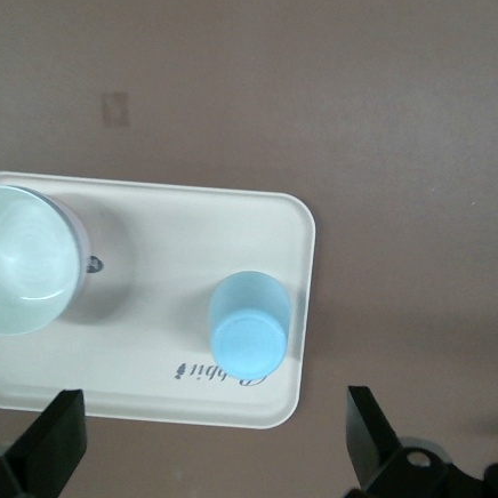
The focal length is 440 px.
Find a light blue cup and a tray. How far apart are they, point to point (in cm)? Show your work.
Light blue cup: pixel (248, 304), depth ≈ 33.4 cm
Tray: pixel (129, 344), depth ≈ 41.0 cm
Offset in the image plane ≈ 12.1 cm
Depth offset = 41.0 - 33.4 = 7.6 cm
Distance = √(offset in the image plane² + depth offset²) = √(12.1² + 7.6²) = 14.3 cm
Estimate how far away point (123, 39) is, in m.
0.376
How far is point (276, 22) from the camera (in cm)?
37.3
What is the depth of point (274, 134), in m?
0.386
